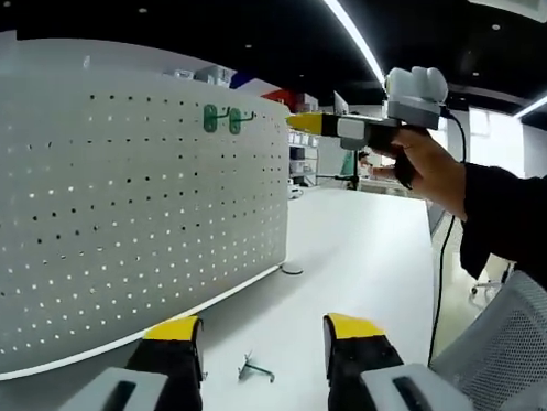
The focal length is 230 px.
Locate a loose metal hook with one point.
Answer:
(256, 370)

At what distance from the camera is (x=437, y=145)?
214 millimetres

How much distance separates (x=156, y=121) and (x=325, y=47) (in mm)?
3892

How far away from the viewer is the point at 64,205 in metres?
0.179

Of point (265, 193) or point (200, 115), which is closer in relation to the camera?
point (200, 115)

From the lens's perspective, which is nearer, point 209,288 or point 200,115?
point 200,115

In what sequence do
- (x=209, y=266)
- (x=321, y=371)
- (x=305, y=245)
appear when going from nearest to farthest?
(x=321, y=371) → (x=209, y=266) → (x=305, y=245)

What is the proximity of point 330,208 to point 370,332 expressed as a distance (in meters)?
1.154

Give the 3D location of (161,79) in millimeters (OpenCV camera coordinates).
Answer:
(-146, -168, 251)

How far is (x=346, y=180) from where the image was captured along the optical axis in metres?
2.135

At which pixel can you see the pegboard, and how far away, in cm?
(105, 209), 22.2 cm

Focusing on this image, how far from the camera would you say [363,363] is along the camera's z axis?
65mm

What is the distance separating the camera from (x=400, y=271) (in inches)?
19.85

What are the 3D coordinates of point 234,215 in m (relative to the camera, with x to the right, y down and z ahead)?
(-0.067, 0.017, 0.404)

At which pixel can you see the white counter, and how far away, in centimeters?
[358, 253], 62.3 centimeters

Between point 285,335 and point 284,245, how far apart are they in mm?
256

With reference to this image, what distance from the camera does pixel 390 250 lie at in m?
0.639

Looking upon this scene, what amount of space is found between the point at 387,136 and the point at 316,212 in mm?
894

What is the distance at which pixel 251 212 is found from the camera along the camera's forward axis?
17.19 inches

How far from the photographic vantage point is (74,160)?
0.182 m
